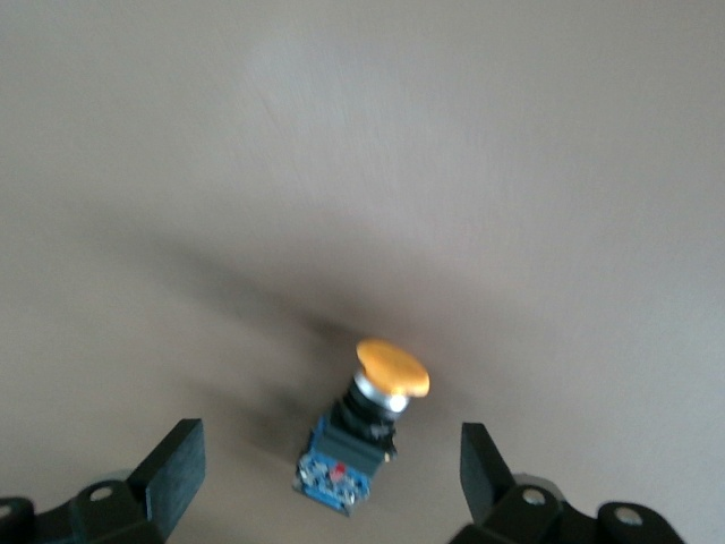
Test: the round orange-yellow cap width greater than 2cm?
[a] Yes
[b] No
-> [a]
